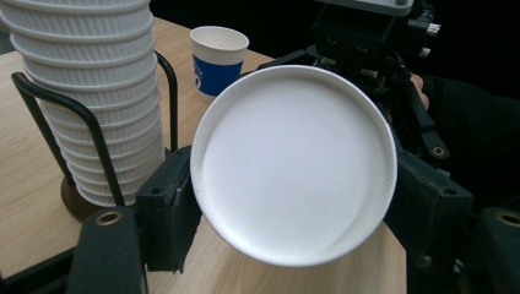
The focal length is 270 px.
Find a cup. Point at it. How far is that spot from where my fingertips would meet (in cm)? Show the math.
Where the fingertips would meet: at (283, 164), depth ≈ 11.4 cm
Cup: at (225, 60), depth ≈ 35.6 cm
Ahead = object depth − fingertip depth = 35.6 − 11.4 = 24.2 cm
Right of the fingertips ≈ -5.7 cm
Down from the fingertips ≈ -12.3 cm
Straight-line distance = √(ahead² + right² + down²) = √(24.2² + (-5.7)² + (-12.3)²) = 27.7 cm
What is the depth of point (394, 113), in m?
0.168
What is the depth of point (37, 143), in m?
0.285
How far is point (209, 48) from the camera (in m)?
0.341
